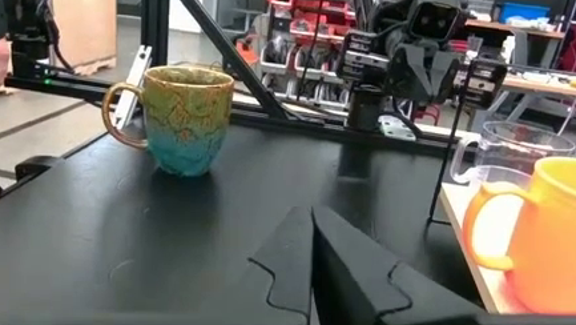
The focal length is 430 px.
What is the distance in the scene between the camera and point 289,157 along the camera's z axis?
60.6 centimetres

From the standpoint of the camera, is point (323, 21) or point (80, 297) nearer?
point (80, 297)

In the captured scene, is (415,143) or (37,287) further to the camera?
(415,143)

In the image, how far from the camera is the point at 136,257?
0.356 metres

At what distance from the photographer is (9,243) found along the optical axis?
348mm

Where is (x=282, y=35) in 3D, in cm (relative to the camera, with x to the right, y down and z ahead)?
(-3.0, -69.1, 230.7)

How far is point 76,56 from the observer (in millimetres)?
3411

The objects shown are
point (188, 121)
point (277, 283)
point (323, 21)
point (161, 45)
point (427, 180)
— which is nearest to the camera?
point (277, 283)

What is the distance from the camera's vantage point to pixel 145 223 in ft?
1.330

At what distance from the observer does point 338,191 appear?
528mm

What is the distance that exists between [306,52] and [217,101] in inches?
75.19

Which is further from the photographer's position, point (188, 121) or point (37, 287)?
point (188, 121)

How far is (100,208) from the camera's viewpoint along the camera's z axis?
0.418 m

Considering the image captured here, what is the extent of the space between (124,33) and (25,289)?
388.8cm

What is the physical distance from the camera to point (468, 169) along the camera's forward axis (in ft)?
1.284

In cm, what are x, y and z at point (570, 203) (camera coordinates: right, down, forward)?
(16.1, 2.3, 25.2)

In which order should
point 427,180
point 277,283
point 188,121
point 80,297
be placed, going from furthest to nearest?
point 427,180 > point 188,121 > point 80,297 > point 277,283

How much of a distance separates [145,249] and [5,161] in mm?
2599

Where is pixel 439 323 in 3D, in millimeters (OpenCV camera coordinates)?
(15, 16, 44)

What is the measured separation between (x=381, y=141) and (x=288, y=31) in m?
1.764

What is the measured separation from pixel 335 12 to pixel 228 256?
2.099 m

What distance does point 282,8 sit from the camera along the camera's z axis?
2.292 m

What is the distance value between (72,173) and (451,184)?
0.415m
